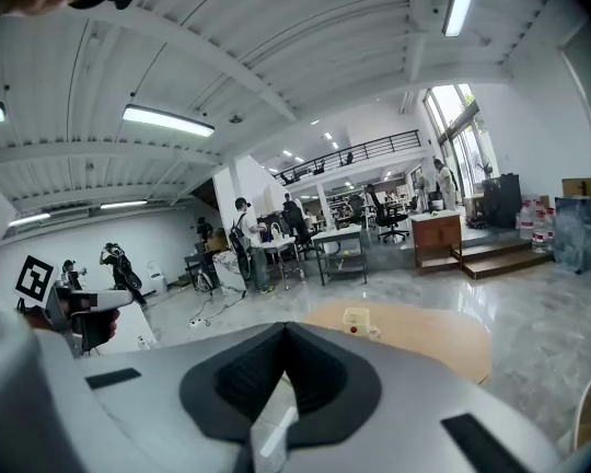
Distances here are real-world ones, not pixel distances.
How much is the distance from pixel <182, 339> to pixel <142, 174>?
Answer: 3.33 meters
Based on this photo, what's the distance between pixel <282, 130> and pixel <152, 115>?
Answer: 1.95 meters
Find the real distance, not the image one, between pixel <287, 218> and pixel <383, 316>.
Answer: 2.50 meters
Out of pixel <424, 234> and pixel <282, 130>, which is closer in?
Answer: pixel <424, 234>
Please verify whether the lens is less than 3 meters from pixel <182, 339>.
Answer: yep
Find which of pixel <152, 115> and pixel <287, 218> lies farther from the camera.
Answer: pixel <287, 218>
